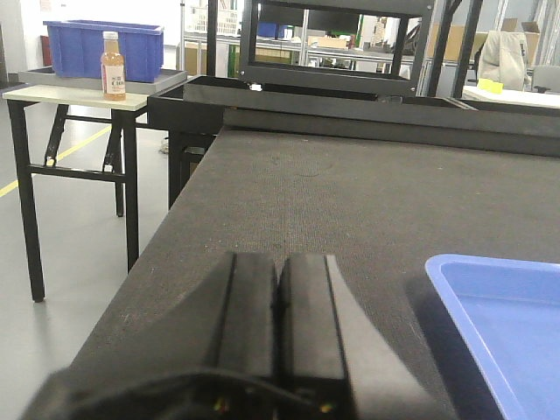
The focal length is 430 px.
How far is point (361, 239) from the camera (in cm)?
49.3
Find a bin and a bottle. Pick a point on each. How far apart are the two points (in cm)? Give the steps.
Bin: at (80, 48), depth: about 129.3 cm
Bottle: at (112, 66), depth: about 118.9 cm
Gap across the image: about 15.6 cm
Depth gap = 129.3 - 118.9 = 10.4 cm
Distance = sqrt(gap across the image^2 + depth gap^2) = sqrt(15.6^2 + 10.4^2) = 18.7 cm
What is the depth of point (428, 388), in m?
0.291
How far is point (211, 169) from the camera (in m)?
0.702
